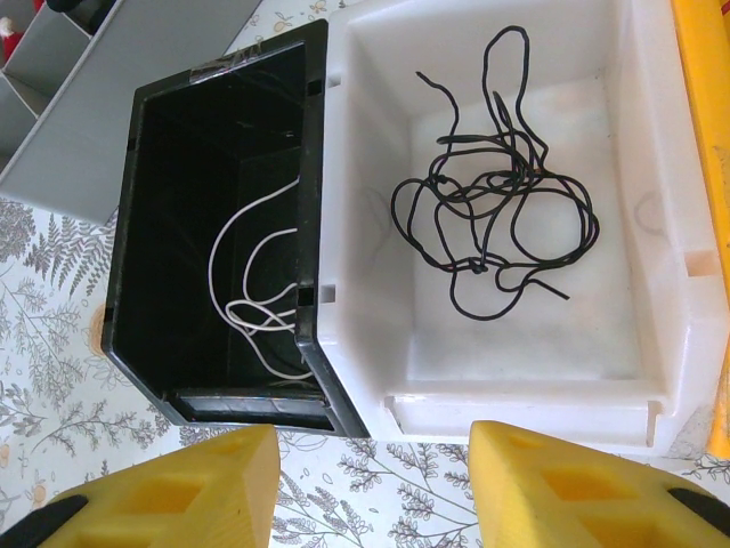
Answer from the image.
**Question:** Which one's nearer, the black bin seen at (171,137) or the white bin seen at (513,405)?
**Answer:** The white bin

**Question:** The point at (250,63) vs the point at (705,101): is the first one farther from the camera?
**Answer:** Yep

**Question:** Please report the distance between the lens and the point at (381,178). In centimeters, please.
**Answer:** 19.8cm

**Question:** Figure out the depth difference between the point at (224,139) and the closer point at (143,184)
In centimeters, please.
**Answer:** 4.6cm

**Question:** Please report the distance between the lens and the point at (634,257). In centimeters, please.
**Answer:** 17.9cm

